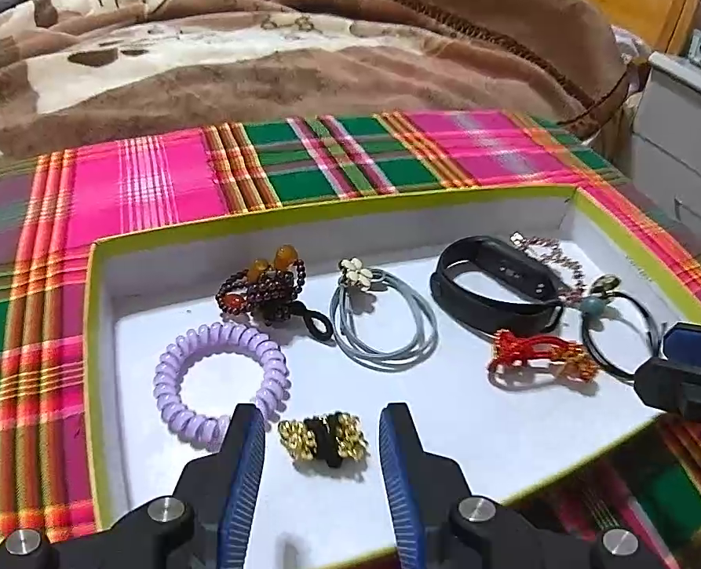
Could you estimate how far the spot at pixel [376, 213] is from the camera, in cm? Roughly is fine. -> About 24 centimeters.
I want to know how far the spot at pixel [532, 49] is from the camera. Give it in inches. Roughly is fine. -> Estimated at 31 inches.
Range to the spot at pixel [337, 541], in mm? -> I'd say 141 millimeters.
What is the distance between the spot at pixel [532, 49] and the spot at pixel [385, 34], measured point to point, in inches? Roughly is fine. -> 11 inches
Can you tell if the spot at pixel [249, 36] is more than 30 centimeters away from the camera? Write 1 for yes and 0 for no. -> 1
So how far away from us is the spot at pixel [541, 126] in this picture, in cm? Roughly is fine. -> 44 centimeters, roughly.
